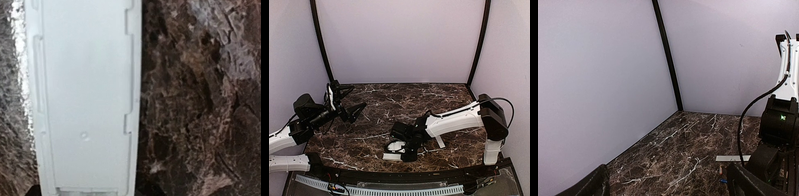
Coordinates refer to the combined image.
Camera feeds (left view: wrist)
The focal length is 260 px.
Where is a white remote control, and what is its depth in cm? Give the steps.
Pixel: (82, 56)
Endpoints: (28, 63), (140, 63)
Apparent span = 140 − 28 = 112 px
Real span ≈ 2.9 cm
Distance from the camera = focal length × real span / apparent span = 260 × 2.9 / 112 = 6.7 cm
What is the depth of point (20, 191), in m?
0.10
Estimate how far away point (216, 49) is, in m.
0.08
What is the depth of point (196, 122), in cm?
9.0
